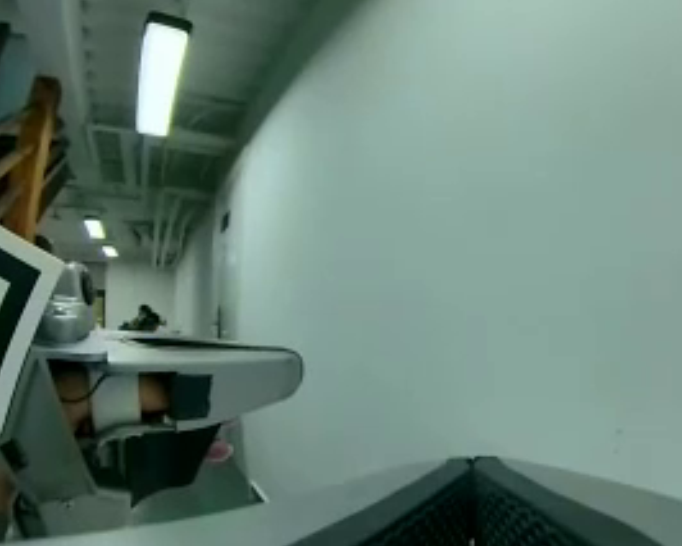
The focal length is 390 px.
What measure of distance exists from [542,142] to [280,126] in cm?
163.7

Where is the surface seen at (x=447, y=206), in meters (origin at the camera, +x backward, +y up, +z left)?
(-0.752, 0.136, -0.209)

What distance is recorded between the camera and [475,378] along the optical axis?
65.9 centimetres

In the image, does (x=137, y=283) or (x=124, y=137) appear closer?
(x=124, y=137)

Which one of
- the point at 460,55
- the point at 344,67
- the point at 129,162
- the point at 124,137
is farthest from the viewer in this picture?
the point at 129,162

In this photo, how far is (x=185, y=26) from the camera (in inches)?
64.13

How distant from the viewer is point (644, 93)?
0.38 metres

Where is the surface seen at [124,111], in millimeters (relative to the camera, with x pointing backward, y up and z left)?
(-2915, 1212, 1740)

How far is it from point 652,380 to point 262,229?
76.31 inches

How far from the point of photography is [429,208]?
31.74 inches

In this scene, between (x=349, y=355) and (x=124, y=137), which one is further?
(x=124, y=137)

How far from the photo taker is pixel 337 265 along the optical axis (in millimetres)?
1214

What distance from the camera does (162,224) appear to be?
5127mm

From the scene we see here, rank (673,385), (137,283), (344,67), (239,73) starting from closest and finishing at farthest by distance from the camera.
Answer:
1. (673,385)
2. (344,67)
3. (239,73)
4. (137,283)

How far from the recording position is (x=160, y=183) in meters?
4.09

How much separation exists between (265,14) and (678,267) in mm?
2337

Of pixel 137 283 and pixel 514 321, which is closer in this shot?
pixel 514 321

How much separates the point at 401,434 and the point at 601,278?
61.0 centimetres

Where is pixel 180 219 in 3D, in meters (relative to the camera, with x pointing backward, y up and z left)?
(-5.028, 0.664, 2.045)

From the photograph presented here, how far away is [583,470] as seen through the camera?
0.45m

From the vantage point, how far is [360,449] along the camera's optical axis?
3.457ft

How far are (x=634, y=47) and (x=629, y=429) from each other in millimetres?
544

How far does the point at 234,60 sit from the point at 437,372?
8.174 feet
